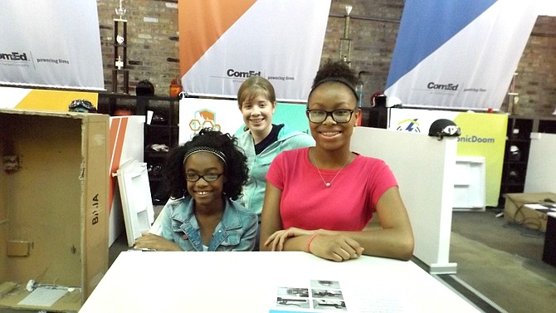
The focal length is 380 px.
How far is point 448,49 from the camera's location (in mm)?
5070

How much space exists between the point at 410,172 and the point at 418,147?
26cm

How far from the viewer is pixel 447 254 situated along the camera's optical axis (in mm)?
3248

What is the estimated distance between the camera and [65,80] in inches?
186

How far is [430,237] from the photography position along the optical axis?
3.28m

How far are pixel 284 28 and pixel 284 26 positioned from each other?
0.10 ft

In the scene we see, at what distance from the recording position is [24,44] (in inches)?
178

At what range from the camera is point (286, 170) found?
1402mm

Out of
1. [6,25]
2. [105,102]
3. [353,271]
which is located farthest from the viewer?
[105,102]

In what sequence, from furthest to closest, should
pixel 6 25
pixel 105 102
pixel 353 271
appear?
pixel 105 102
pixel 6 25
pixel 353 271

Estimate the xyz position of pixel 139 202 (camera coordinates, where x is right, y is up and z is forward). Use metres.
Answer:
(-1.37, -0.46, 3.77)

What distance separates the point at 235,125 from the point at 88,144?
3437 mm

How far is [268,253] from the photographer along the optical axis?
1113 mm

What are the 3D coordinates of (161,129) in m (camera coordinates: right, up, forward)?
(-1.62, 0.37, 5.31)

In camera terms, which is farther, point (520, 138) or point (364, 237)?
point (520, 138)

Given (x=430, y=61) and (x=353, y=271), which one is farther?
(x=430, y=61)

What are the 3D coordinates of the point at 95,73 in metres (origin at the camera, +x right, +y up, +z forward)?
(-2.26, 1.02, 4.71)

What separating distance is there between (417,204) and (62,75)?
4352 mm

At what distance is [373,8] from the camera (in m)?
5.95

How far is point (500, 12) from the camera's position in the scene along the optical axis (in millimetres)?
4980

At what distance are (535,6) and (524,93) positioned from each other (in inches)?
73.2

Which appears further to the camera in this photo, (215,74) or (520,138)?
(520,138)

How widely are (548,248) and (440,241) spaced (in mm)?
1201
